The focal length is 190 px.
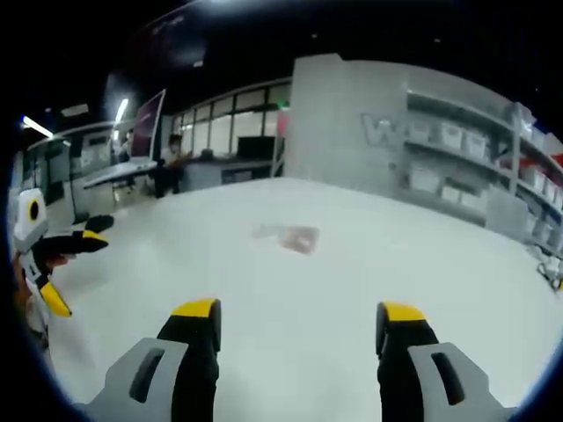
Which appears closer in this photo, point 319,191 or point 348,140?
point 319,191

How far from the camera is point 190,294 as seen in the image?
0.204 m

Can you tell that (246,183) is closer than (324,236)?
No

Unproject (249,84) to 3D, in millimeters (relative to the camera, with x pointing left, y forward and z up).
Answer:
(934, 3172, 2856)

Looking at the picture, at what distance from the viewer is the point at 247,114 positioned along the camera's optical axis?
3.620m

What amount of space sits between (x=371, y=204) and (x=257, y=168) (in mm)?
2112

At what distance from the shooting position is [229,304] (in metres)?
0.202

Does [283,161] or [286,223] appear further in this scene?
[283,161]

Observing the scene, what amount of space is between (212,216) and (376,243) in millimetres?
413

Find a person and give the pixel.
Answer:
(171, 158)

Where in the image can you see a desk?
[119,173]

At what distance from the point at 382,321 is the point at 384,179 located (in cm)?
243.4

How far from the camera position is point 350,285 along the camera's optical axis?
257 mm

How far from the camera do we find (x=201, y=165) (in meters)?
2.160

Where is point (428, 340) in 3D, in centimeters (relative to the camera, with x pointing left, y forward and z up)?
(-5.6, 4.8, -5.0)

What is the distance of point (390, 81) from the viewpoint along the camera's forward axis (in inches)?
69.42

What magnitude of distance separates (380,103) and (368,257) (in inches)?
97.66

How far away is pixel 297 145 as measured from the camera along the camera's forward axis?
107.34 inches

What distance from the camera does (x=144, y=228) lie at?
353 mm
